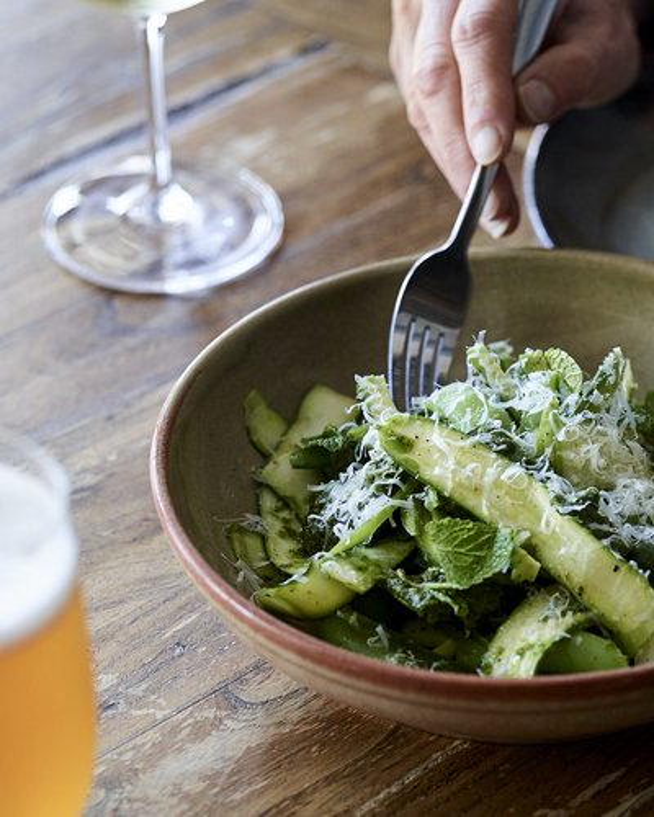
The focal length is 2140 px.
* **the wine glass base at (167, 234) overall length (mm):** 82
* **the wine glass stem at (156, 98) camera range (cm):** 72
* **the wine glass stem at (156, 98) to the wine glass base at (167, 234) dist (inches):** 2
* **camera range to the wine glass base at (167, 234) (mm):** 732
